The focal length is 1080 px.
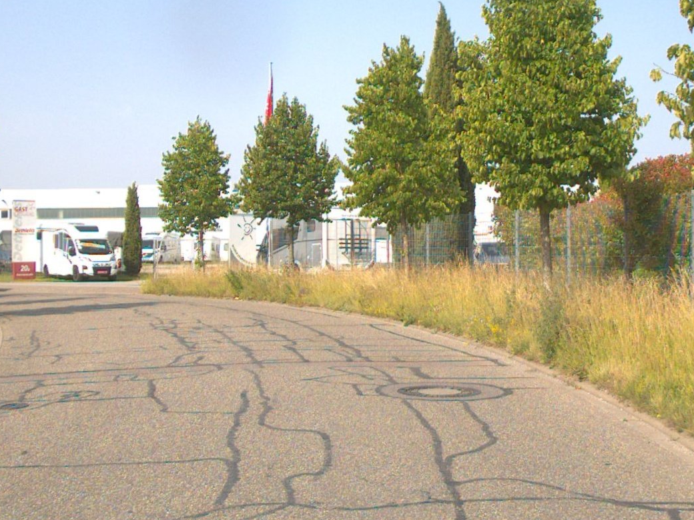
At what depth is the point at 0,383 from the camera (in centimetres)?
1264

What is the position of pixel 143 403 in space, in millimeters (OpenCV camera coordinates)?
(-1924, 1297, 10357)

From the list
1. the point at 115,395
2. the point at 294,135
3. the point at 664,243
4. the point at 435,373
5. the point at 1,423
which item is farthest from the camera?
the point at 294,135

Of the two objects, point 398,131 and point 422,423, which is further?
point 398,131

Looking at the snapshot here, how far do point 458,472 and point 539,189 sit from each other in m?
8.51

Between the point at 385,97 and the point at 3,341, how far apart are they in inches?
379

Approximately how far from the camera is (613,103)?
15.8 meters

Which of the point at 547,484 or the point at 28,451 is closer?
the point at 547,484

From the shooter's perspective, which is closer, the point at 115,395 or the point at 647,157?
the point at 115,395

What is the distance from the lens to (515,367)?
13.1 metres

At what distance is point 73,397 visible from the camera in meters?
11.0

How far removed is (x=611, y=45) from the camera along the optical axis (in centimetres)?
1628

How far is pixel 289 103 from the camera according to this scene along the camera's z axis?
31.2m

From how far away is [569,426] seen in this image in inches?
350

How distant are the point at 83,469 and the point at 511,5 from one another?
10.9m

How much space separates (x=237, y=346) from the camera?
15.6 metres

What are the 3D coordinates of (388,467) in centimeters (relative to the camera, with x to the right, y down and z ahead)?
(28, 131, 717)

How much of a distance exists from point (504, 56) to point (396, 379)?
594 centimetres

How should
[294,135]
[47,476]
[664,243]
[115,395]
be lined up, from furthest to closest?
[294,135] > [664,243] > [115,395] > [47,476]

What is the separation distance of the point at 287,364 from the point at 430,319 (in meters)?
6.28

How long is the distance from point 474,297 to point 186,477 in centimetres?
1223

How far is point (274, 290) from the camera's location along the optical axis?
97.8ft

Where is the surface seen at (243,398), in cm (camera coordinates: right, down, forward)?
(-99, 127, 1046)
